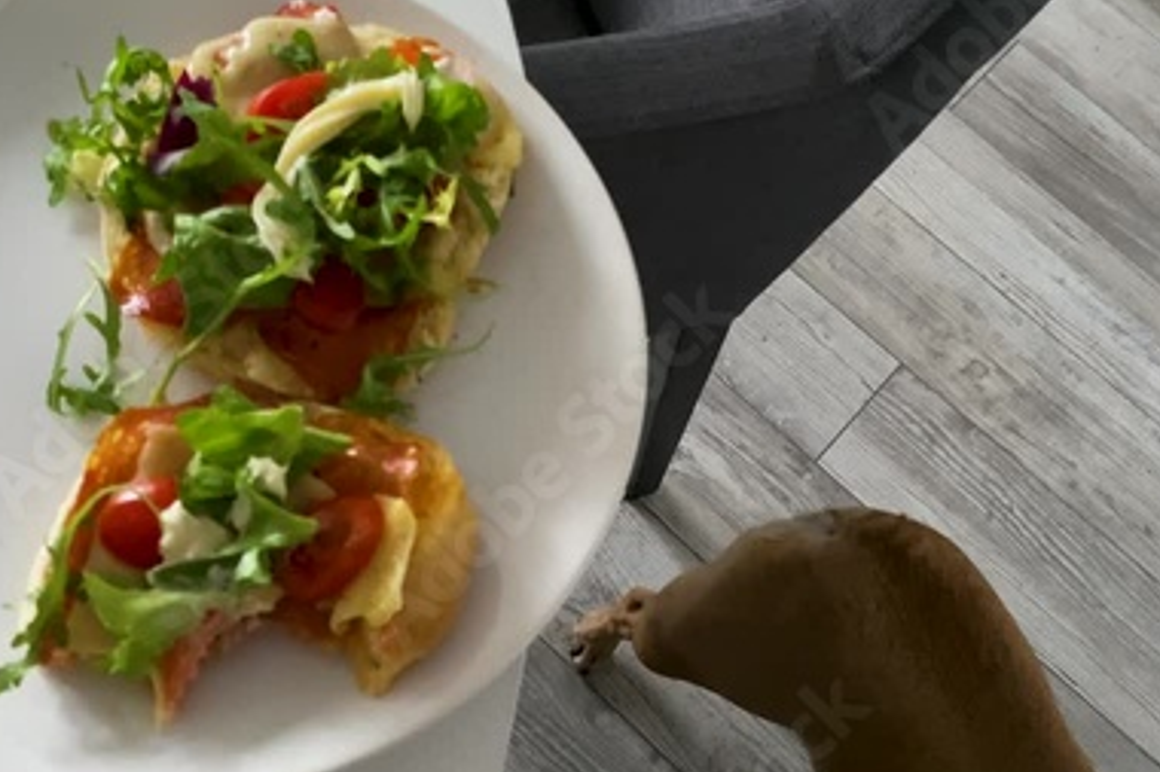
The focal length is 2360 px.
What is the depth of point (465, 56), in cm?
67.7
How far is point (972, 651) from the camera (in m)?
0.74
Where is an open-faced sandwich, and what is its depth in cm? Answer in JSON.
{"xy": [248, 541], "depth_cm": 56.9}
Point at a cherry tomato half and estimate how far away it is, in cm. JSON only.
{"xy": [334, 550], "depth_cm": 57.9}
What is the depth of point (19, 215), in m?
0.64
